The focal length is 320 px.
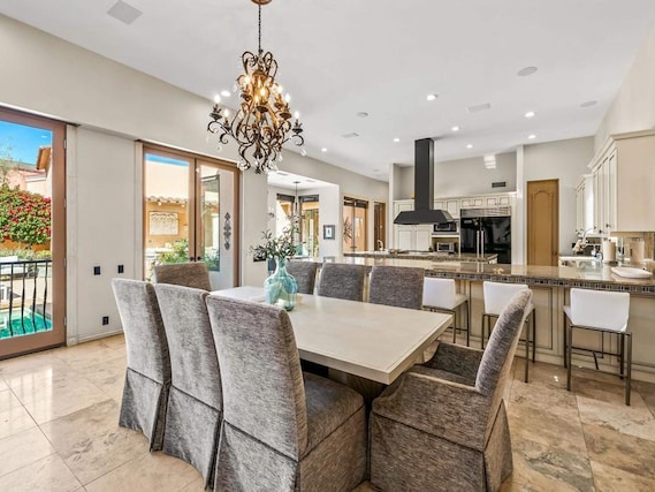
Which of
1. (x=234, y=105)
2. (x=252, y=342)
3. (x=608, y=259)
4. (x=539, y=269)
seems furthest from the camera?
(x=234, y=105)

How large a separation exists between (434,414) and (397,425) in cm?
20

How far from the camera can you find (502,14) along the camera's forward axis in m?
2.86

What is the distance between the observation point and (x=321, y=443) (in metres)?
1.38

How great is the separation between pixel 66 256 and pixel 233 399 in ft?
11.0

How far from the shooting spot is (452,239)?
777 cm

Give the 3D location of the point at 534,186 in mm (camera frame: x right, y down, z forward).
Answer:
(4484, -1296, 6917)

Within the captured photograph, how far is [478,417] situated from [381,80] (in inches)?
154

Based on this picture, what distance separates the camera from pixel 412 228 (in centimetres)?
826

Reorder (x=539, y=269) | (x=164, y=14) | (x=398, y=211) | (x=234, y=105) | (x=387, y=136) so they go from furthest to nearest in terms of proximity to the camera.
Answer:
1. (x=398, y=211)
2. (x=387, y=136)
3. (x=234, y=105)
4. (x=539, y=269)
5. (x=164, y=14)

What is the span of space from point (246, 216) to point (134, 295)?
3.86 metres

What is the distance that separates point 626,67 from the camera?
3.76 meters

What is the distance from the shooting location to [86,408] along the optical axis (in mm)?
2365

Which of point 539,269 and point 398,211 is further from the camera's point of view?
point 398,211

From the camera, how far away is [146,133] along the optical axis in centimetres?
406

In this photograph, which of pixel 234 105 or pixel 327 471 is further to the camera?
pixel 234 105

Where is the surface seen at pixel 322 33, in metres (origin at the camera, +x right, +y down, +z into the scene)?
(-0.05, -2.08, 3.14)

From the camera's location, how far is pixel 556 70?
12.6 ft

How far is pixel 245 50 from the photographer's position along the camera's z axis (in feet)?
11.3

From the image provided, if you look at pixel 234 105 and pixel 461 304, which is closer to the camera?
pixel 461 304

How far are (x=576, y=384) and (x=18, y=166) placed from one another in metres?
5.76

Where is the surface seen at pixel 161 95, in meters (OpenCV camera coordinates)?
(-2.20, -2.00, 4.22)

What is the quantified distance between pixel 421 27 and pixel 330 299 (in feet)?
8.87
